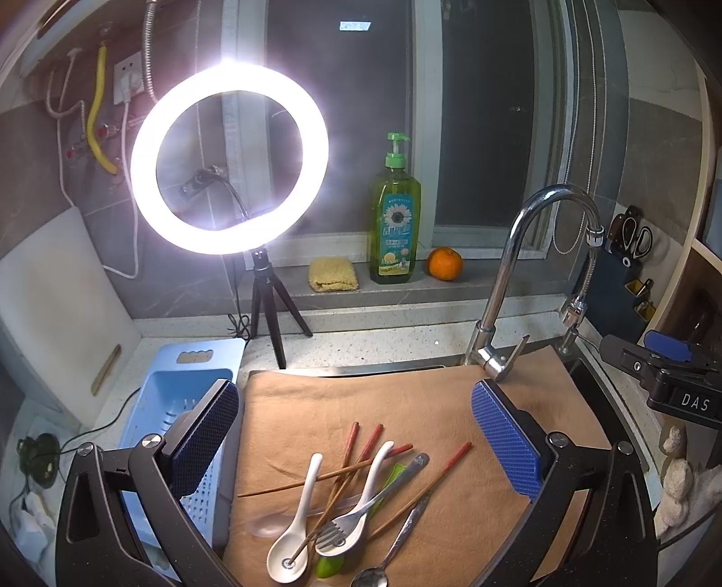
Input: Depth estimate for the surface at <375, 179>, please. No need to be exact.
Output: ~0.45 m
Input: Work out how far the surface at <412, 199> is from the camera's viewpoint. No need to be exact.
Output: ~0.45 m
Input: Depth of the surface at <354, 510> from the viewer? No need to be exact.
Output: ~0.25 m
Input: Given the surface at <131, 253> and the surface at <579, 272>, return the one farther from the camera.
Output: the surface at <579, 272>
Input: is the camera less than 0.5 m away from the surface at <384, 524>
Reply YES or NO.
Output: YES
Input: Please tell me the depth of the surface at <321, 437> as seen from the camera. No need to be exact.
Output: ~0.33 m
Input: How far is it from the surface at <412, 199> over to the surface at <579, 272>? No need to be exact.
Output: ~0.51 m
